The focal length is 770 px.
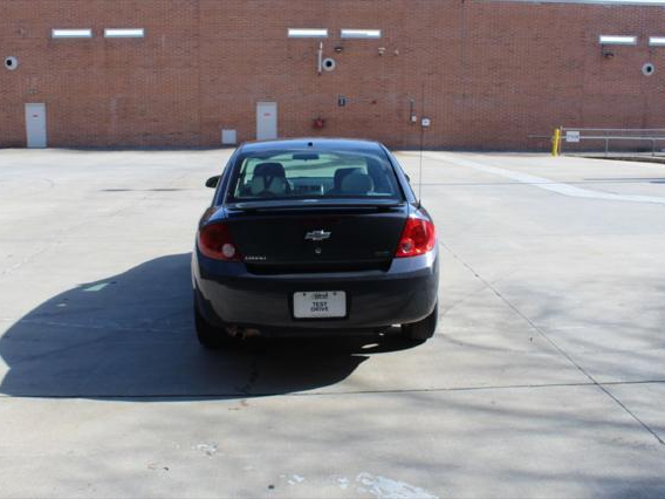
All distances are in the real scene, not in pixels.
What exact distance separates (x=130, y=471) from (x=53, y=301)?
3.84 m

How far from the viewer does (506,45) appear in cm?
3743

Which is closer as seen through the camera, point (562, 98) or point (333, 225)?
point (333, 225)

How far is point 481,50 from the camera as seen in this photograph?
37321mm

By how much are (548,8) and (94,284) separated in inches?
1351

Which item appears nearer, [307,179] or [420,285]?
[420,285]

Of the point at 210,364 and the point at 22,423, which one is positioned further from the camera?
the point at 210,364

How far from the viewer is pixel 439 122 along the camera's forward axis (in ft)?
124

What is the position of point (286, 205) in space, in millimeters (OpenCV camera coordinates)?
(-307, -291, 5106)

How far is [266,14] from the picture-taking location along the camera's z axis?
3634 cm

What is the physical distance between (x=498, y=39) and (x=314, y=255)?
34.9 meters

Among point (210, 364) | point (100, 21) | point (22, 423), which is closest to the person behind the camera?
point (22, 423)

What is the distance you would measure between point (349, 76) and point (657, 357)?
3293cm

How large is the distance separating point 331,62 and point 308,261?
33.2 metres

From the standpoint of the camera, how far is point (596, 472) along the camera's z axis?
380cm

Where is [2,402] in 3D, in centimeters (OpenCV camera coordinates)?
(-204, 95, 475)

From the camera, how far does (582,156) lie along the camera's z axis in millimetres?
31800

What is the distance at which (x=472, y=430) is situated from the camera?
4296 mm

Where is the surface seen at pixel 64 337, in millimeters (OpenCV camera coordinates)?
(-2123, 701, 6093)

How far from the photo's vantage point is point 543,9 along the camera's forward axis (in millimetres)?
37362

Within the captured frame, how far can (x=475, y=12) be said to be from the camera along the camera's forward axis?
36941 millimetres

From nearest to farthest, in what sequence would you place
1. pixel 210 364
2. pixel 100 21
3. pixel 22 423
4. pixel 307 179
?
pixel 22 423, pixel 210 364, pixel 307 179, pixel 100 21

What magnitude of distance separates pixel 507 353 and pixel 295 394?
1.71 m
